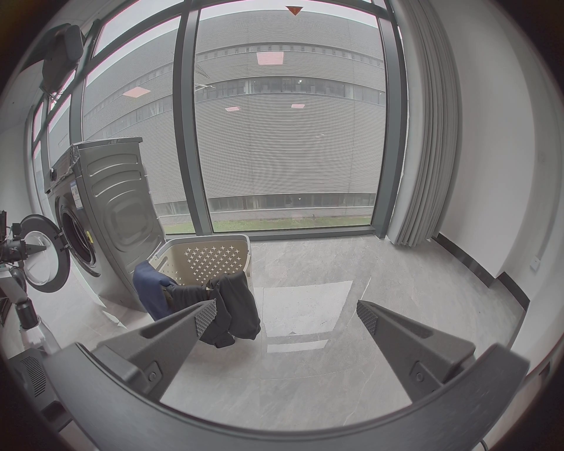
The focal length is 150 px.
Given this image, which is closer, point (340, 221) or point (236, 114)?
point (236, 114)

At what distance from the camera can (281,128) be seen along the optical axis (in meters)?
0.927

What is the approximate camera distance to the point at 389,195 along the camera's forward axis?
1031mm

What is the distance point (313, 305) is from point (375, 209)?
3.365 feet

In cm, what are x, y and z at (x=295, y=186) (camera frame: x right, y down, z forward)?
(10.0, -28.7, 113.0)

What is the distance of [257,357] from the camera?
467 mm

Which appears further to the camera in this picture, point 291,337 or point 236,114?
point 236,114

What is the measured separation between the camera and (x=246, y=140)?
0.949 metres

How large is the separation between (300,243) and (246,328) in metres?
0.810

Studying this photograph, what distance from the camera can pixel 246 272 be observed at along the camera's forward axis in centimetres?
43.8

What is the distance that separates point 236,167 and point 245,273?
2.821 ft

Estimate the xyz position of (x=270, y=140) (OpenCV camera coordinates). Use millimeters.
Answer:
(-82, -579, 959)

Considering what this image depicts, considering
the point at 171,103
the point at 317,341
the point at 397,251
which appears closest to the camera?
the point at 317,341

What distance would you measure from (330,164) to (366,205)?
50.5 cm

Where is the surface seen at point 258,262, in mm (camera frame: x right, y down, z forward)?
(-153, 249, 986)

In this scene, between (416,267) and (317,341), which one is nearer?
(317,341)

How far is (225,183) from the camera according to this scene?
1.079 m

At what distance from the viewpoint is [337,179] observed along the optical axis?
1119mm

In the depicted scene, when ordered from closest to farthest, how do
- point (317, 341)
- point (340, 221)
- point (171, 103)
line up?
point (317, 341) → point (171, 103) → point (340, 221)

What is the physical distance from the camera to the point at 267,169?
1057mm

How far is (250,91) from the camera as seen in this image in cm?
79.3

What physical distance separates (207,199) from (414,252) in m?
1.704

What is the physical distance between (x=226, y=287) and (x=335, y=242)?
3.207 feet
